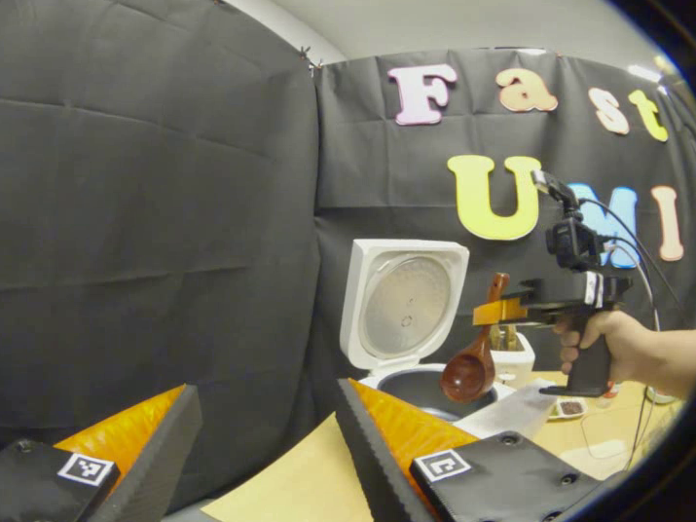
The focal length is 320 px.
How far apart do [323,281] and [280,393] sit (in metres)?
0.524

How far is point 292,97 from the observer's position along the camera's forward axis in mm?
1112

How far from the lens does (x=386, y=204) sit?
1149mm

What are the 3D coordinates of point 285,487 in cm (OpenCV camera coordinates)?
(-5.7, 37.0, 32.9)

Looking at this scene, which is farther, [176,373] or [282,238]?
[282,238]

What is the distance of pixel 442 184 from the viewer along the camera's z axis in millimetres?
1069

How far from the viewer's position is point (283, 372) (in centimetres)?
107.5

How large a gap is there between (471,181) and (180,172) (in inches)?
36.89

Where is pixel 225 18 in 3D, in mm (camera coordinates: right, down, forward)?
(-360, -1013, 741)

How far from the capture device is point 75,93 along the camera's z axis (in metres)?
0.373

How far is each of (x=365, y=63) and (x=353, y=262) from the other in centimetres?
125.8

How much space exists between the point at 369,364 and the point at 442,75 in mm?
1257

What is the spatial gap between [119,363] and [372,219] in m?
0.987

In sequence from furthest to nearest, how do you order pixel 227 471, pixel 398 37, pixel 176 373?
pixel 398 37 > pixel 227 471 > pixel 176 373

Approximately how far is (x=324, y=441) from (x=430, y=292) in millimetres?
375

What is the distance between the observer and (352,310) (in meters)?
0.516

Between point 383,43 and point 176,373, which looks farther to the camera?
point 383,43

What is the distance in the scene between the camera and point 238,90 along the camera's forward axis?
0.841 m

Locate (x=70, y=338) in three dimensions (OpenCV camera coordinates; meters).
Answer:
(-0.557, 0.198, 0.434)

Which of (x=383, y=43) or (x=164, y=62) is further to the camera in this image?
(x=383, y=43)

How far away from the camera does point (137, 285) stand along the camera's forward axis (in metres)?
0.588

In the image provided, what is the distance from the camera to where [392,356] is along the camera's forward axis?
597 mm

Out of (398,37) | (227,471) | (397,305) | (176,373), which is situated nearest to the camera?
(397,305)
